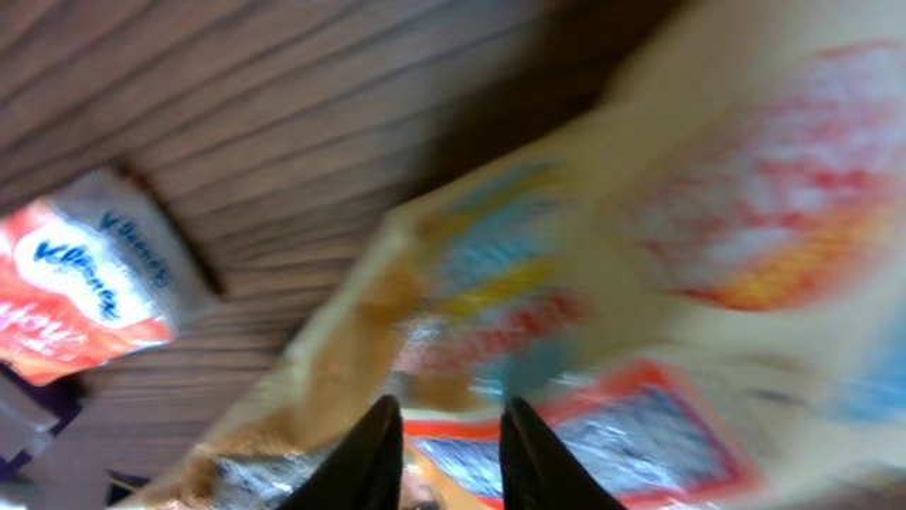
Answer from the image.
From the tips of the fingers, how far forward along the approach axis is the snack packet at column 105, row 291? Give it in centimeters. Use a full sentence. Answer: The along-axis distance from the fingertips to the snack packet at column 105, row 291 works out to 4.0 cm.
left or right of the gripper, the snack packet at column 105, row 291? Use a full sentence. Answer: Aligning the TCP with the snack packet at column 105, row 291 requires a shift to the left.
